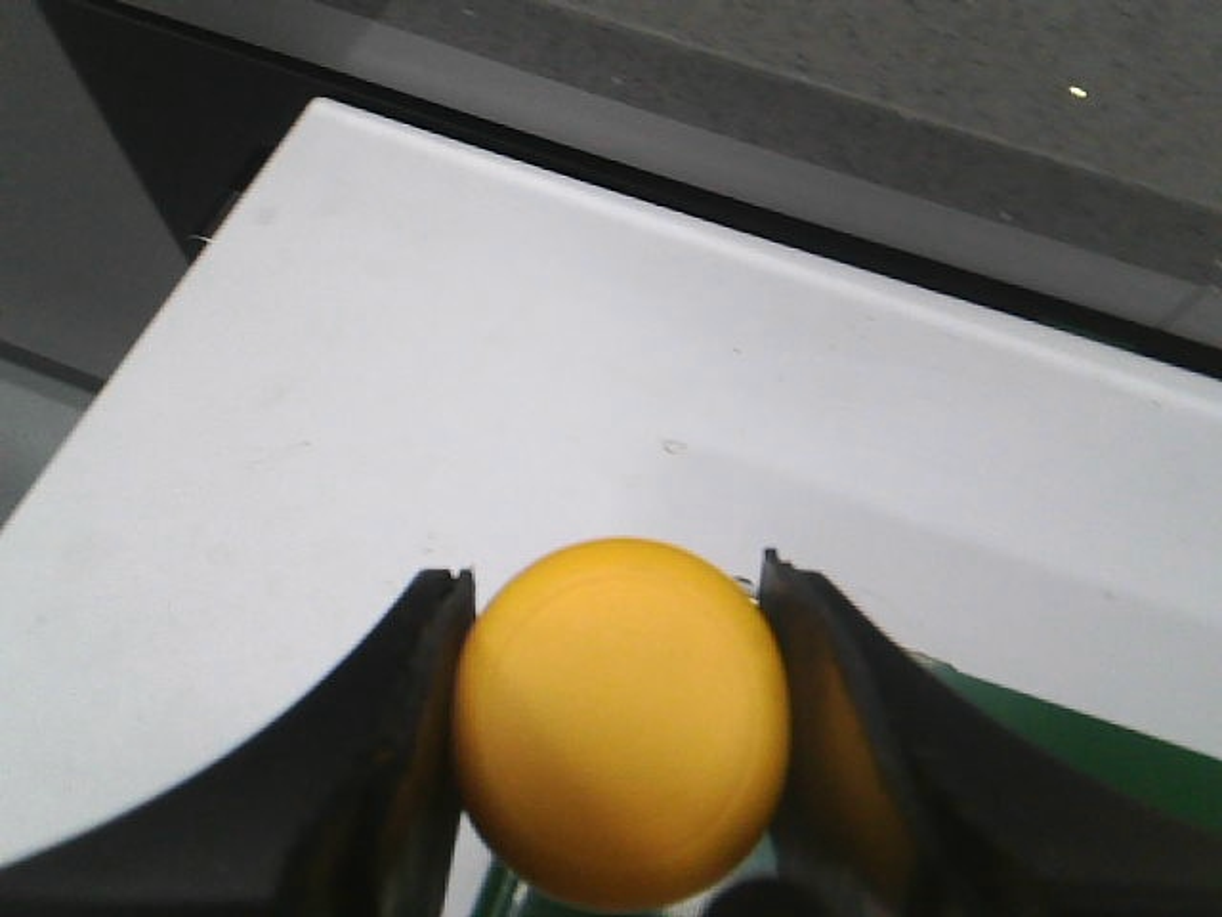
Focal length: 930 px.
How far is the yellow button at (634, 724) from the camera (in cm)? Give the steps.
Real size ~ 3.6 cm
Opposite edges: (455, 724), (787, 724)
Size in the image = 787 - 455 = 332 px
Distance from the camera = focal length * real size / size in the image = 930 * 3.6 / 332 = 10.1 cm
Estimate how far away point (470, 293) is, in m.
0.421
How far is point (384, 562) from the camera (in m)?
0.364
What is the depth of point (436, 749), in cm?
9.7
